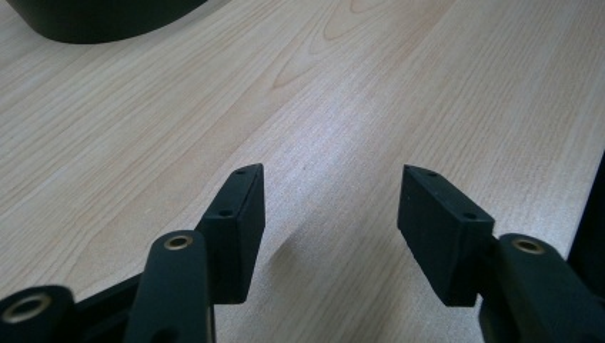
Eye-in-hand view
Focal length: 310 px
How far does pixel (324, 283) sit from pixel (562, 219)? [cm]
9.2 cm or so.
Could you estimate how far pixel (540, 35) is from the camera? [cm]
The depth is 16.5 cm.
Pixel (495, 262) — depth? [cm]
6.5 cm, roughly.
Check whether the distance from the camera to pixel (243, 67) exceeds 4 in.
yes
